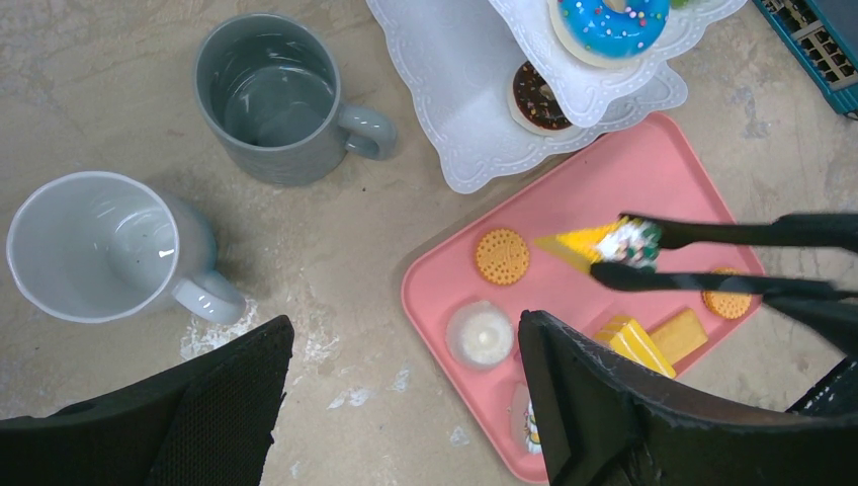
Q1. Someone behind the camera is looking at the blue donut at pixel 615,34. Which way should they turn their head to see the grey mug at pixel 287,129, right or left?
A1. left

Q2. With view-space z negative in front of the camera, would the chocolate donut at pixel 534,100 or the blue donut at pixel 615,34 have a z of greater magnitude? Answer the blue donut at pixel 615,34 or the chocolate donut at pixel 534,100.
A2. the chocolate donut

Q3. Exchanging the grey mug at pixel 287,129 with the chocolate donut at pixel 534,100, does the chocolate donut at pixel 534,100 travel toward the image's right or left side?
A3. left

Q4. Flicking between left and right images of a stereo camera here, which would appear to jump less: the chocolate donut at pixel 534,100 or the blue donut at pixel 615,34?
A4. the chocolate donut

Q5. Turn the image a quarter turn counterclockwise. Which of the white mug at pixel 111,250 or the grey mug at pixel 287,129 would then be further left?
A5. the grey mug

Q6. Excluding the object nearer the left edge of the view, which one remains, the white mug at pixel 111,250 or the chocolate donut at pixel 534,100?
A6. the chocolate donut

